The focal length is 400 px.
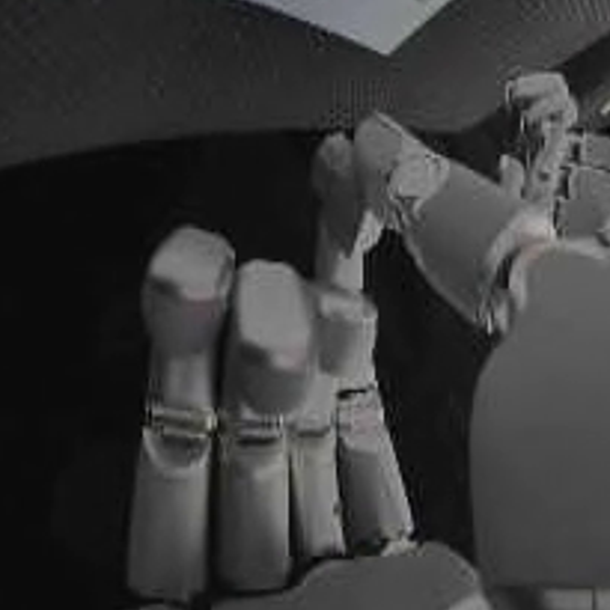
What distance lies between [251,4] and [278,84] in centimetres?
10.1

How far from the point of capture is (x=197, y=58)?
0.262 m

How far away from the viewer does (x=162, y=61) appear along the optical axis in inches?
9.70

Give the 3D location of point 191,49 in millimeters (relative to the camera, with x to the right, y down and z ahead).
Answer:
(-82, -135, 251)

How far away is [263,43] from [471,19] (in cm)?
22.3

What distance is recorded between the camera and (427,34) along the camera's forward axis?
35.0 cm

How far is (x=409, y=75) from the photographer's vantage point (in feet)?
1.382

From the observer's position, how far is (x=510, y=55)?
0.456 m

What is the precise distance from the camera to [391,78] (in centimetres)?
41.4

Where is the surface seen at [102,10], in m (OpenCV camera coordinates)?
(-0.115, -0.123, 0.187)

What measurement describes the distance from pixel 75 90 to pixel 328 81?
229mm

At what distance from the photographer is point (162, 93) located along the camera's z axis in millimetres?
276

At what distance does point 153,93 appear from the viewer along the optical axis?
27.1cm

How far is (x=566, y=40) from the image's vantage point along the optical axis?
18.35 inches

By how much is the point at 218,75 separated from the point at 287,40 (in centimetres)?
5.6

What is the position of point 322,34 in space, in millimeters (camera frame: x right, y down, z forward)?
(7, -172, 296)
